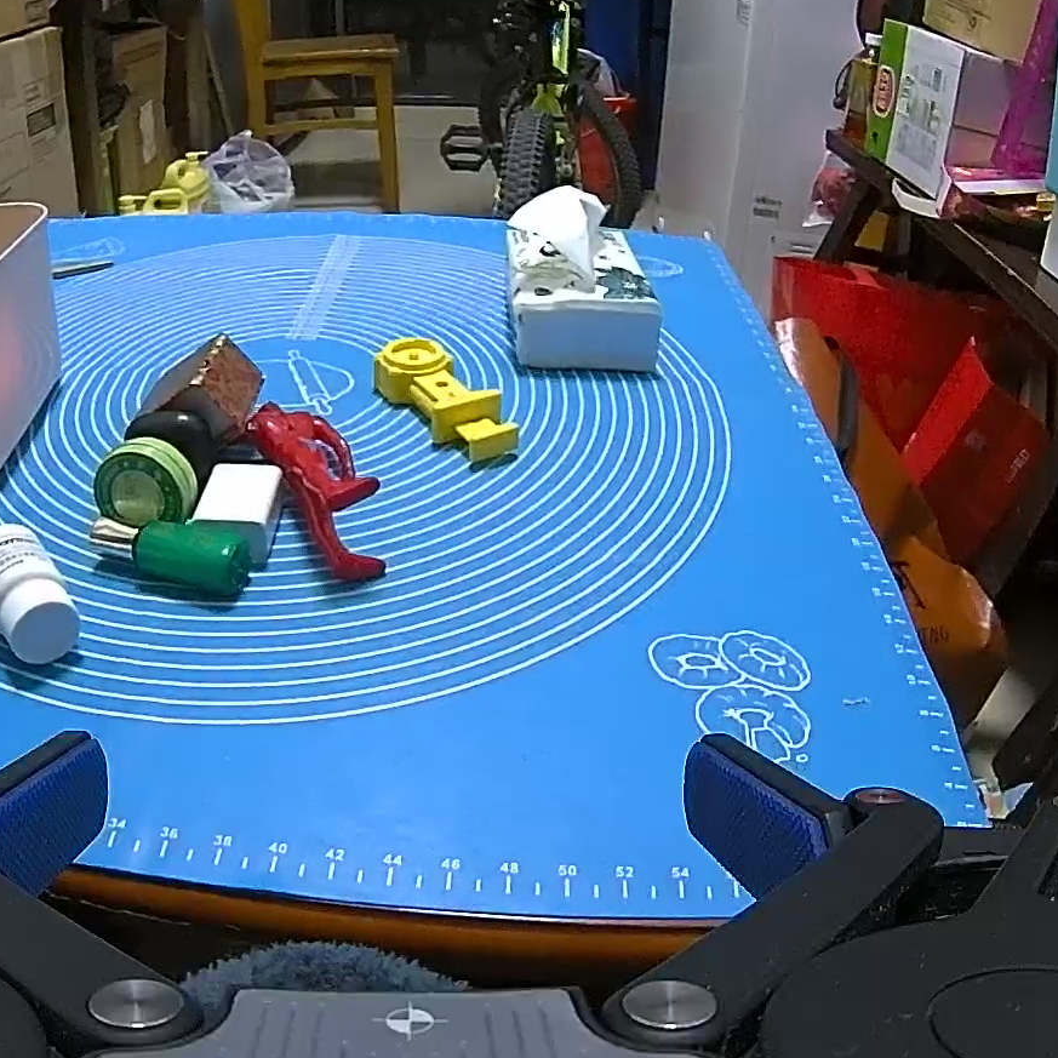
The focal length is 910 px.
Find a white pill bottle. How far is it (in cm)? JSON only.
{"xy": [24, 595], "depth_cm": 35.3}
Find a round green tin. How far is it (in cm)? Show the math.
Position in the image: (146, 480)
Edges: (146, 438), (146, 525)
Apparent span = 525 - 438 = 87 px
Actual span ≈ 4.2 cm
Depth = focal length * actual span / apparent span = 910 * 4.2 / 87 = 43.9 cm
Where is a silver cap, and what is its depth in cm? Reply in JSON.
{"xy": [114, 536], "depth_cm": 40.7}
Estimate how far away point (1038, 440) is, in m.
0.812
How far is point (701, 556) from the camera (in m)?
0.427
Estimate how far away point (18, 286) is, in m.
0.463
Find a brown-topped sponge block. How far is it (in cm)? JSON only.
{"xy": [222, 377], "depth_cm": 46.5}
